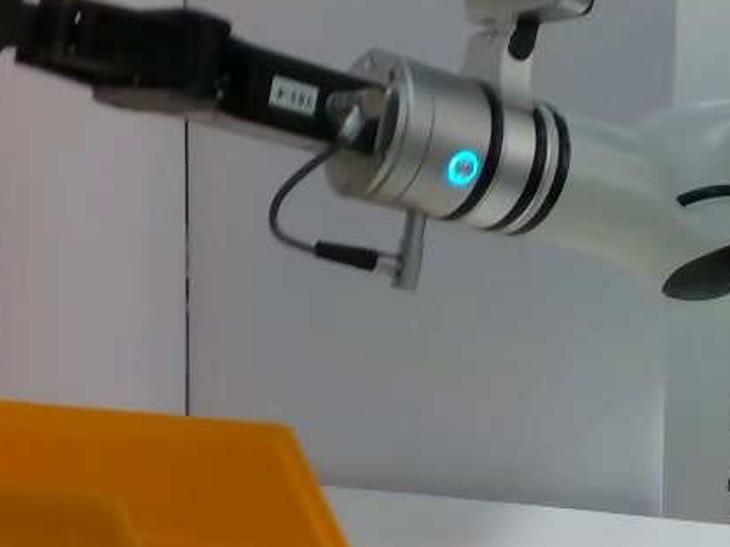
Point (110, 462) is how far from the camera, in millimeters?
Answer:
551 mm.
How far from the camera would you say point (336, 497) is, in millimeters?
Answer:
842 mm.
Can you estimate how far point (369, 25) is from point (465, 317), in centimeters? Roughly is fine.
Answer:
25 cm.
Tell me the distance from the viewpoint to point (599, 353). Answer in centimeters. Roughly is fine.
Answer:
83 cm.
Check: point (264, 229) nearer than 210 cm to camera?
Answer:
Yes.
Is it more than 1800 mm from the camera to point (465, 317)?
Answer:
No.
